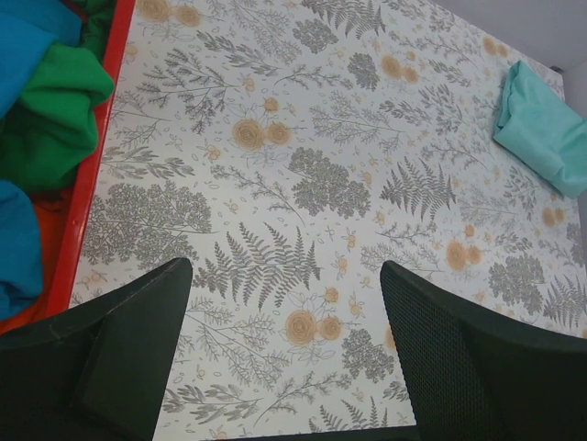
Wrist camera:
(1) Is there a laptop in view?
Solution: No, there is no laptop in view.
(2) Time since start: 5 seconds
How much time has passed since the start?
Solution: 5 seconds have passed since the start.
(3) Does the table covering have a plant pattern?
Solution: Yes, it does.
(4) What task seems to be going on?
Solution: The gripper seems to be sorting or folding cloths and putting them in a bin.
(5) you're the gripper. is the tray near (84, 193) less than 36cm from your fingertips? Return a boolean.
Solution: True
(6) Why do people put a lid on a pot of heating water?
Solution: A lid traps heat so the water boils faster.
